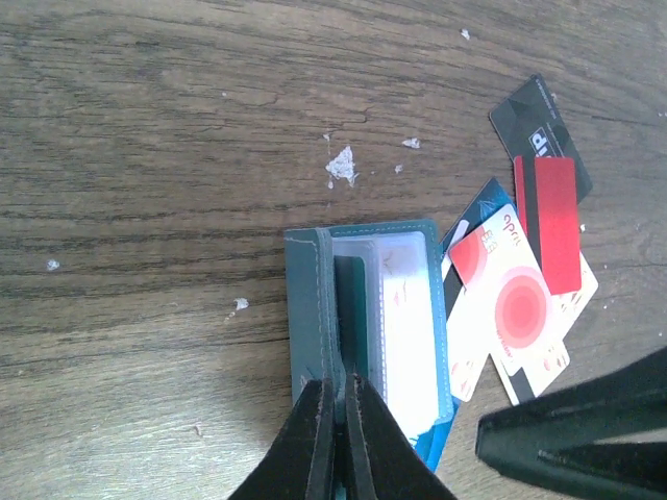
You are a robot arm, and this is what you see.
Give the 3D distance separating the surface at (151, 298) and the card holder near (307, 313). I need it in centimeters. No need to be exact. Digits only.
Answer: 8
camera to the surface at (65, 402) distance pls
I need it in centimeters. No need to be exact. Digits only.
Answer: 14
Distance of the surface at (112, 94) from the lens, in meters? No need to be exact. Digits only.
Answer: 0.15
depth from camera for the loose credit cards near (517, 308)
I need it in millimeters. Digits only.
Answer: 238
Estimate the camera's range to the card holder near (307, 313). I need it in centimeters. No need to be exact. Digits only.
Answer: 11
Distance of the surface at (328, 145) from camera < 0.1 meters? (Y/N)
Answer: N.
